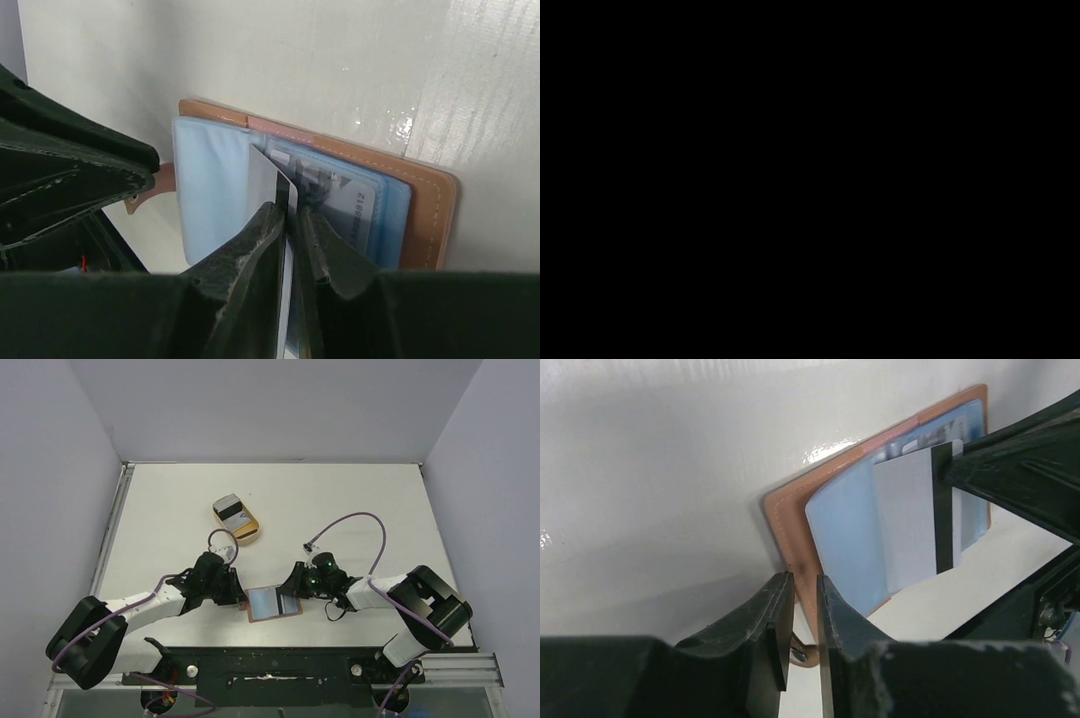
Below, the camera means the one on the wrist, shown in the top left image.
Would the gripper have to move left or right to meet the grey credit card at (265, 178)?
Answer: left
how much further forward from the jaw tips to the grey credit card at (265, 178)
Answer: 2 cm
